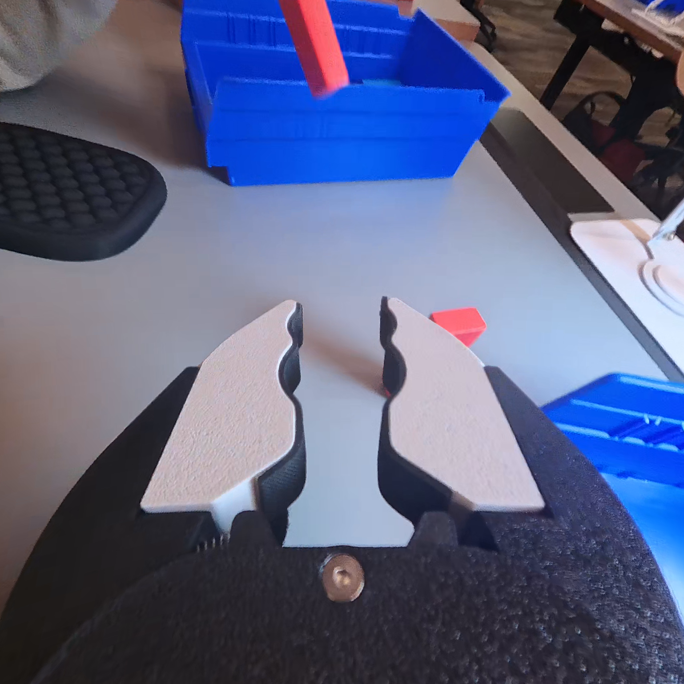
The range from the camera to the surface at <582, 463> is 0.070m.
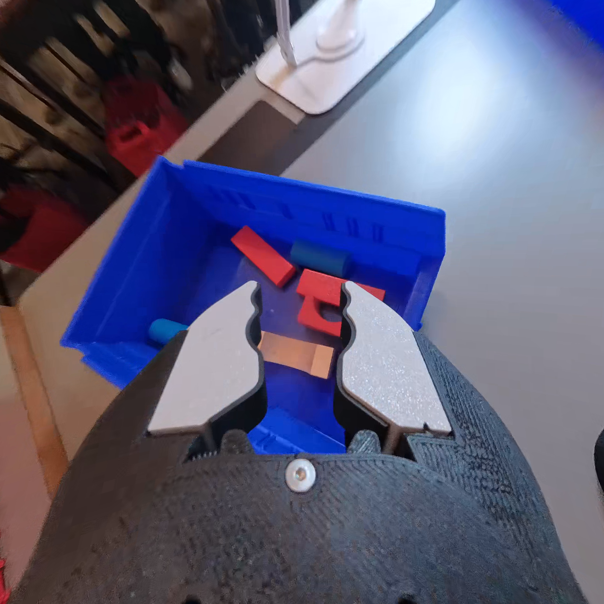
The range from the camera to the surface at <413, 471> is 0.051m.
